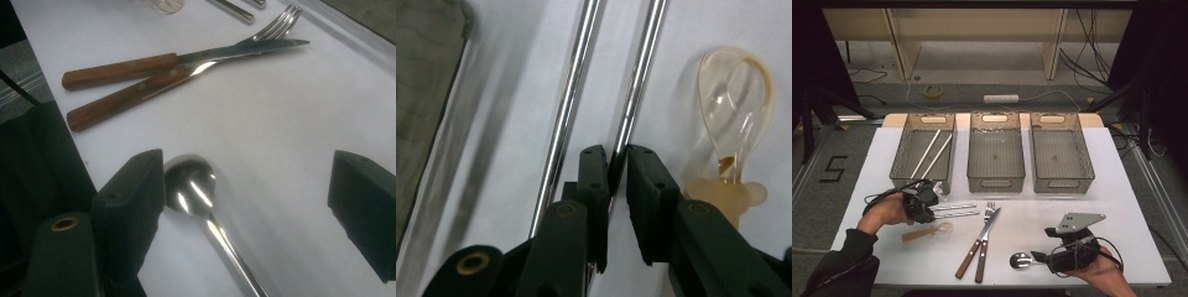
From where the picture was taken, the point at (391, 84) is about 18 centimeters away.
The point at (184, 53) appears at a camera distance of 24 centimeters.
Of the spoon at (190, 186) and the point at (57, 165), the one farther from the camera is the point at (57, 165).
The photo places the point at (287, 115) at a depth of 19 centimeters.
The point at (92, 176) is at a depth of 19 centimeters.
Measured from the camera, the point at (309, 56) is 21 centimeters away.
